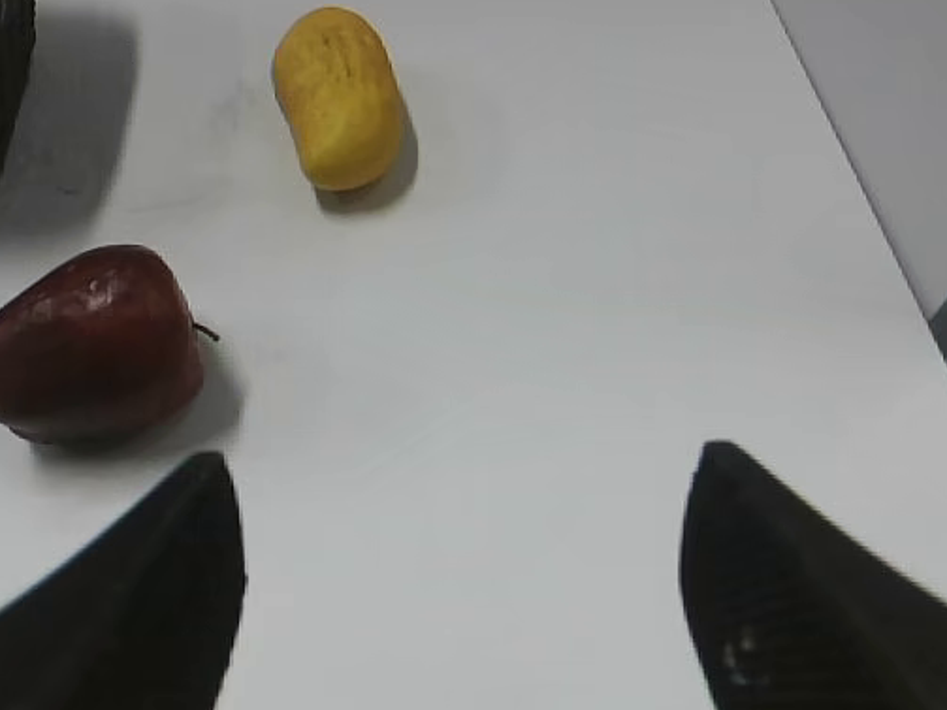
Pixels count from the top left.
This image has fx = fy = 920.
Operator: Which side edge of the image is the red apple close to, left or right?
Robot: left
Operator: Suppose a hand passes sideways just in front of the lens, blocking the red apple later than the orange-yellow oblong fruit seen at <337, 96>. From which side, right or left, did it enter?
Robot: right
